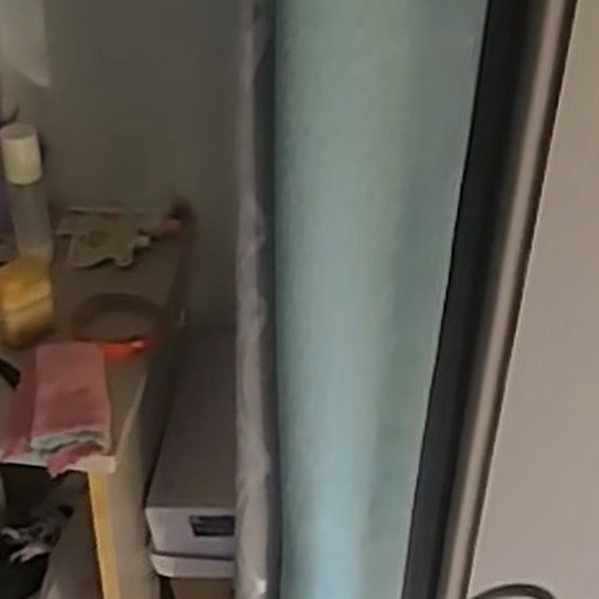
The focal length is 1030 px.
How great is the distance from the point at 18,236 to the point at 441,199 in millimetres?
643

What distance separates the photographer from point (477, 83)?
587 millimetres

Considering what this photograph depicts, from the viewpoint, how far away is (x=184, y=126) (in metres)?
1.217

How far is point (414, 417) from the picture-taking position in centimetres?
73.6

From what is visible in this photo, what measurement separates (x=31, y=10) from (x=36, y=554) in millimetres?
693

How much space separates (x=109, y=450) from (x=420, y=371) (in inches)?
13.82

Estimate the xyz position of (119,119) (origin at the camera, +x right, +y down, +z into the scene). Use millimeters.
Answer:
(-210, -210, 1211)

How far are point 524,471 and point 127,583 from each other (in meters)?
0.554

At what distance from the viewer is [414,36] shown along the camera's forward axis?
588 millimetres

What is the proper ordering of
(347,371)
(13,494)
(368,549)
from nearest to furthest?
(347,371) → (368,549) → (13,494)

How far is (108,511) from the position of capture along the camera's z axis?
39.29 inches

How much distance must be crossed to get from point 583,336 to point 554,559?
19.6 centimetres

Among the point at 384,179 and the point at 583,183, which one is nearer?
the point at 583,183

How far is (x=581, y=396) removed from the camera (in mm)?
660

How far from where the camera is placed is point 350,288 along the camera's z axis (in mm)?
682

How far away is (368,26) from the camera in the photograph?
1.921 ft

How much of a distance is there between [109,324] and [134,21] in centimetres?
34.6

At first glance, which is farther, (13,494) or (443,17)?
(13,494)

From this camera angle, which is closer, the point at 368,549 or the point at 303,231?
the point at 303,231

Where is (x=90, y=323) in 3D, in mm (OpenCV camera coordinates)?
(-218, 25, 1069)

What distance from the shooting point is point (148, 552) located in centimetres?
115.5

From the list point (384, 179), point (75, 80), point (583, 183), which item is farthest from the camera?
point (75, 80)

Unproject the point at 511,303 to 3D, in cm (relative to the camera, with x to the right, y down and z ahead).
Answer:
(12.8, 0.3, 62.6)
